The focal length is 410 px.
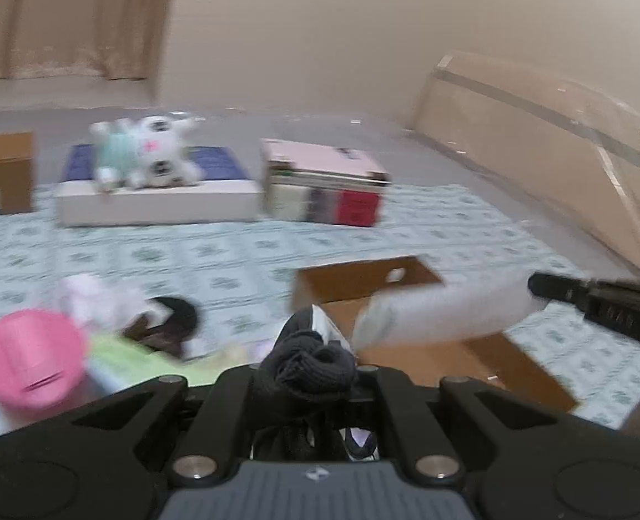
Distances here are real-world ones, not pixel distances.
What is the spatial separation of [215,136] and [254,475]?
1.192 meters

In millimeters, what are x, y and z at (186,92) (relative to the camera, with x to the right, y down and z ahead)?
(-489, -610, 1381)

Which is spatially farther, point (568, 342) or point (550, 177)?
point (550, 177)

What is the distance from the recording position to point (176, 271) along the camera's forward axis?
56.7 centimetres

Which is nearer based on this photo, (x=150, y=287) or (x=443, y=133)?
(x=150, y=287)

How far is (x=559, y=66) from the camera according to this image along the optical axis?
1280mm

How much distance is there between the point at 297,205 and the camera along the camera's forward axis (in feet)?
2.554

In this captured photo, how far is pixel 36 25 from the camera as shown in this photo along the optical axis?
4.731ft

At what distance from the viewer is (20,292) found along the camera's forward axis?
0.436 metres

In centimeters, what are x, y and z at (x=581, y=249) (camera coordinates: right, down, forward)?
(78.7, -2.7, 107.3)

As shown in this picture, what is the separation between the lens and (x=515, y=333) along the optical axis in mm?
623

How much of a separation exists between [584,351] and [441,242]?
37.8 centimetres

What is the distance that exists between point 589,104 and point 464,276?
1010mm

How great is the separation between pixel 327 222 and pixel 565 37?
129.4 cm

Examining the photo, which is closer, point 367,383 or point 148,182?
point 367,383

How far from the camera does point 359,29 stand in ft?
5.046

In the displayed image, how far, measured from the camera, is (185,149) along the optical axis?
68.5cm

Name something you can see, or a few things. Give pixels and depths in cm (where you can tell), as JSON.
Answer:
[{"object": "small brown box", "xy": [1, 172], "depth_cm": 53.0}, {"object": "pink-topped box", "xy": [328, 185], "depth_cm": 77.9}, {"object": "green-patterned sheet", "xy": [217, 252], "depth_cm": 63.2}, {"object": "open brown cardboard box", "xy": [467, 357], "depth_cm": 53.5}, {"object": "white flat box", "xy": [156, 199], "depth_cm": 63.9}, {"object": "white cloth", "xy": [444, 313]}]
